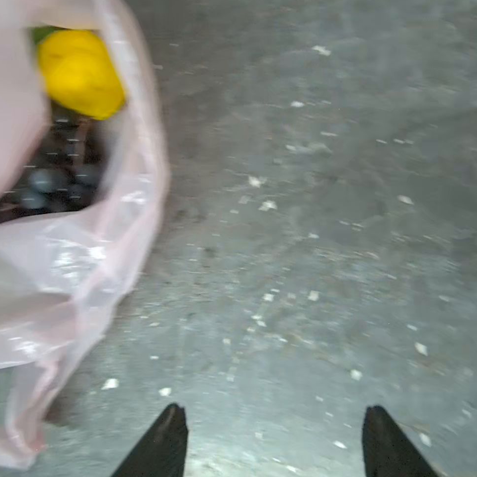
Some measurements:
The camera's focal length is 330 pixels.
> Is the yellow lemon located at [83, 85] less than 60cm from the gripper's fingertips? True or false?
true
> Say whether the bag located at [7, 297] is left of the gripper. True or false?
true
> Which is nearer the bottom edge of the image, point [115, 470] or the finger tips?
Point [115, 470].
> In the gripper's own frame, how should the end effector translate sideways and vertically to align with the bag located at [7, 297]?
Left by 0.206m; down by 0.073m.
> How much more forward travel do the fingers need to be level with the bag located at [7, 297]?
Approximately 0.149m.
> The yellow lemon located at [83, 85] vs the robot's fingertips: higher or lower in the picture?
Higher.
